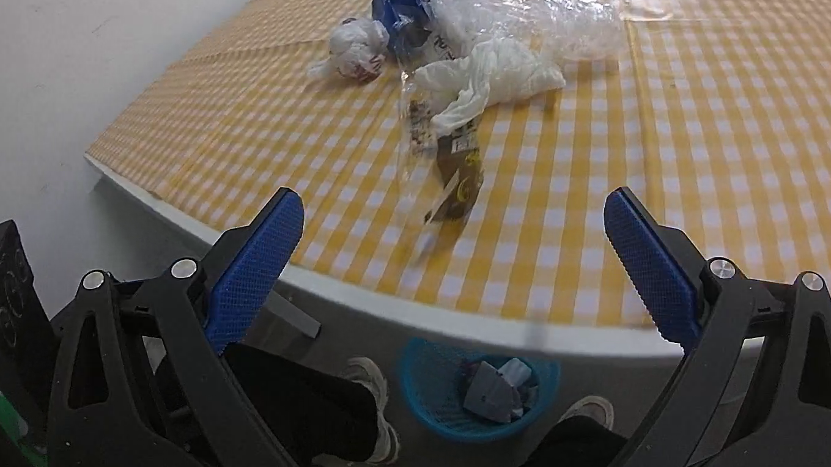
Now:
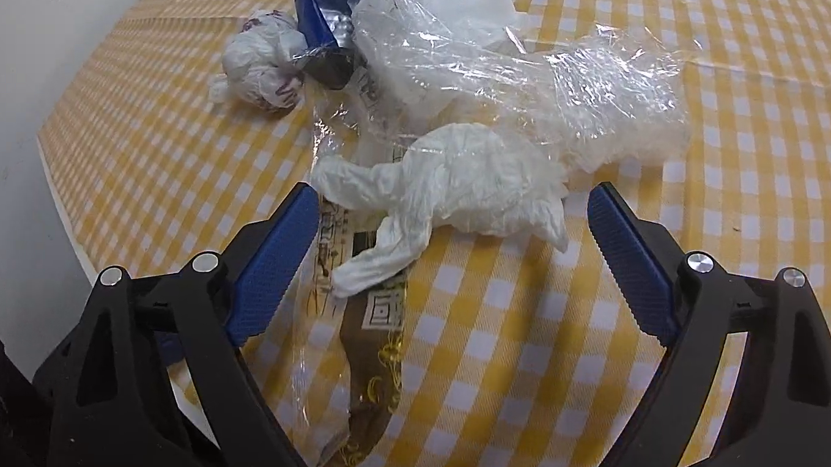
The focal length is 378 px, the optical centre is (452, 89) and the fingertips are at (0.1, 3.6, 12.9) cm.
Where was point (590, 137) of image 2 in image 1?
[571, 44]
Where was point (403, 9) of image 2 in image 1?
out of view
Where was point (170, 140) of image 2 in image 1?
[266, 113]
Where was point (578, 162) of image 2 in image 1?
[565, 58]
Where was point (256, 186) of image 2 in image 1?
[356, 116]
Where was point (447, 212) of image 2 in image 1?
[498, 75]
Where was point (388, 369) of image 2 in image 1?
[473, 167]
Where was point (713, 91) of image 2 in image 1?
[647, 31]
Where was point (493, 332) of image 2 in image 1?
[534, 146]
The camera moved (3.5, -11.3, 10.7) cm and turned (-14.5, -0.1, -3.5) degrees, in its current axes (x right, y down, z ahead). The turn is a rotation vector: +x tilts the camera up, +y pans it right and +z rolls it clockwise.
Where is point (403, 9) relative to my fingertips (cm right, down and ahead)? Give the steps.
Same point in image 1: out of view, so can't triangulate
Depth: about 16.0 cm
Right of the camera = (x - centre x) * depth / focal length = (403 - 452) * 16.0 / 378 = -2.1 cm
Down from the camera = (y - centre y) * depth / focal length = (9 - 89) * 16.0 / 378 = -3.4 cm
Offset = (right, down, depth) - fingertips = (-2.1, -3.4, 16.0) - (0.1, 3.6, 12.9) = (-2.2, -7.0, 3.1) cm
Between the fingers? no
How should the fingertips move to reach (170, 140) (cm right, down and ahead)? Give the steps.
Same point in image 1: (266, 113)
Lens distortion: too large to triangulate
Depth: about 22.9 cm
Right of the camera: about -21.7 cm
Down from the camera: about 3.9 cm
Offset = (right, down, depth) - fingertips = (-21.7, 3.9, 22.9) - (0.1, 3.6, 12.9) = (-21.8, 0.3, 10.0) cm
Between the fingers? no
